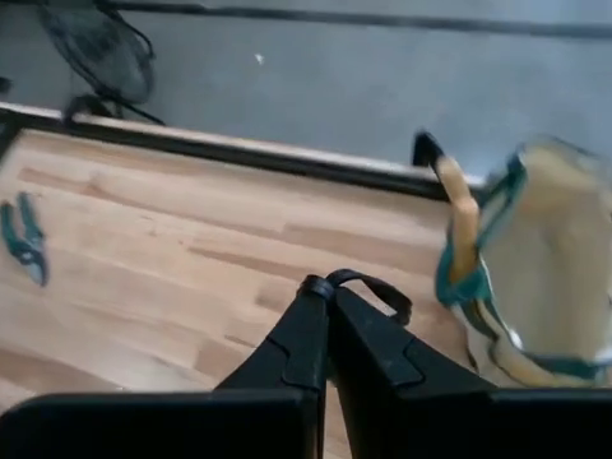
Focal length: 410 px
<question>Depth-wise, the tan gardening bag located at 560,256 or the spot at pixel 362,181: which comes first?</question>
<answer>The closer one is the tan gardening bag located at 560,256.</answer>
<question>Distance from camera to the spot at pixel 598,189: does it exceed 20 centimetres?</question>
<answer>Yes</answer>
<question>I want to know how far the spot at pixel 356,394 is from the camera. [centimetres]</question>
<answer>I'd say 7.7 centimetres.</answer>
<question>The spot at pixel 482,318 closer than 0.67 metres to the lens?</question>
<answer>Yes</answer>
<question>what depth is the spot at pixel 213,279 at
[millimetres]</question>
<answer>Maybe 524 millimetres.</answer>
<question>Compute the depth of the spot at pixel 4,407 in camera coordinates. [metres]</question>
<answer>I'd say 0.496 metres.</answer>
